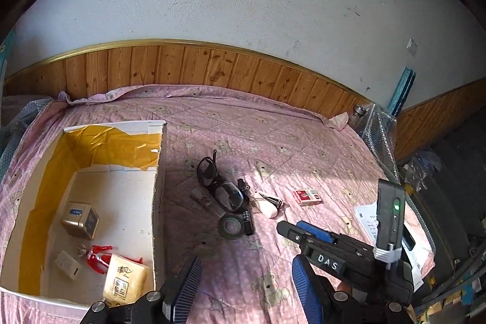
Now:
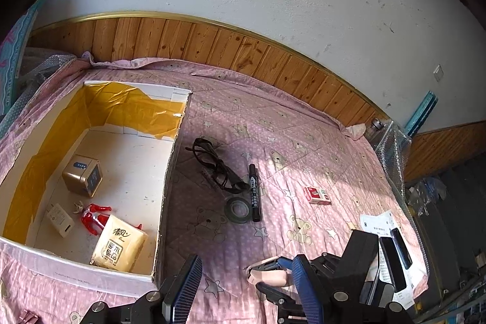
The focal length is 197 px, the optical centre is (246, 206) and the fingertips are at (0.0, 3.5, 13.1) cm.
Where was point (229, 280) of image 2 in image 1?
[231, 296]
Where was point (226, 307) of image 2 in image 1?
[233, 320]
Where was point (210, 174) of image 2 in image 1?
[200, 196]
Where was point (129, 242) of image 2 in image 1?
[133, 277]
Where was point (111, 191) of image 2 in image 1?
[109, 231]
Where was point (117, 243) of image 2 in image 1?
[123, 280]
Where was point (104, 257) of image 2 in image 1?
[114, 293]
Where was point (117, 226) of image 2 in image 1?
[120, 264]
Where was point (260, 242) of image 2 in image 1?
[256, 254]
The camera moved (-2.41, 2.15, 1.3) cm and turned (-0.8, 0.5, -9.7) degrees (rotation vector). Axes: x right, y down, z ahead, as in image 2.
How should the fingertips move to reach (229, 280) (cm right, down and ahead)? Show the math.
Same point in image 1: (231, 296)
Lens distortion: too large to triangulate
Depth by eye ≈ 27.8 cm
Right of the camera ≈ -2.6 cm
Down from the camera ≈ 11.1 cm
From the fingertips = (right, down, depth) - fingertips = (-2.6, 11.1, 27.8) - (0.0, 3.5, 13.1) = (-2.6, 7.6, 14.7) cm
Between the fingers? no
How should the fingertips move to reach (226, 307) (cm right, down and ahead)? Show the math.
Same point in image 1: (233, 320)
Lens distortion: too large to triangulate
Depth by eye ≈ 25.2 cm
Right of the camera ≈ -2.7 cm
Down from the camera ≈ 14.3 cm
From the fingertips = (right, down, depth) - fingertips = (-2.7, 14.3, 25.2) - (0.0, 3.5, 13.1) = (-2.7, 10.8, 12.1) cm
Between the fingers? no
